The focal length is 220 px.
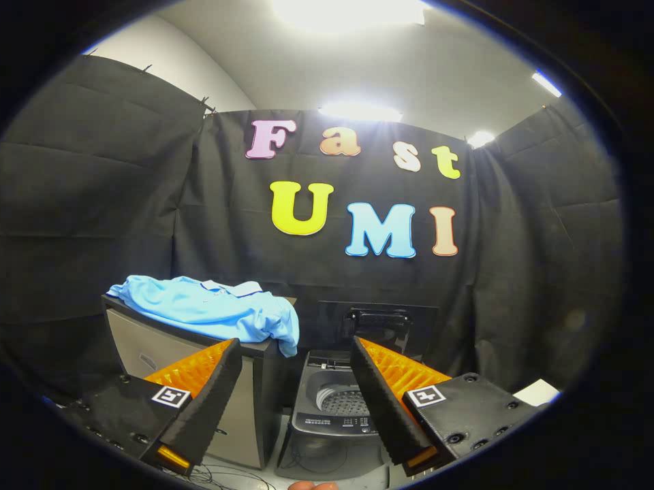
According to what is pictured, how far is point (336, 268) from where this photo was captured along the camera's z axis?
1075mm

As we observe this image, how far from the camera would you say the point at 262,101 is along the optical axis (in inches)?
88.63

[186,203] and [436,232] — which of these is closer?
[186,203]

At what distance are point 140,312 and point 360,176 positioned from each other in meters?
1.133

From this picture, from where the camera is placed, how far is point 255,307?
0.321 m

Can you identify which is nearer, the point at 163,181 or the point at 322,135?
the point at 163,181

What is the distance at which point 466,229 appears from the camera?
108.7 centimetres

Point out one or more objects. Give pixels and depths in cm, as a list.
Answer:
- small grey top-loading washing machine [329,408]: 43.5 cm
- grey box-shaped cabinet [159,354]: 27.4 cm

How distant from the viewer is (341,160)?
1138mm

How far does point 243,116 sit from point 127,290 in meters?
1.289

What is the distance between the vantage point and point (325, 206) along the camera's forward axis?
3.651ft

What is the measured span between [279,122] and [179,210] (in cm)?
81.4

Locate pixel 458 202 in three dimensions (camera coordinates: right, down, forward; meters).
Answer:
(0.767, -0.287, 1.115)

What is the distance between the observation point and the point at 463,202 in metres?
1.116

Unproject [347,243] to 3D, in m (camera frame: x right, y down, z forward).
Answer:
(0.102, -0.006, 1.090)

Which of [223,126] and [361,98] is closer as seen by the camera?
[223,126]

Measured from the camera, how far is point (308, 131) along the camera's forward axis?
3.734 ft

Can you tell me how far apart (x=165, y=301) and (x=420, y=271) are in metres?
1.070
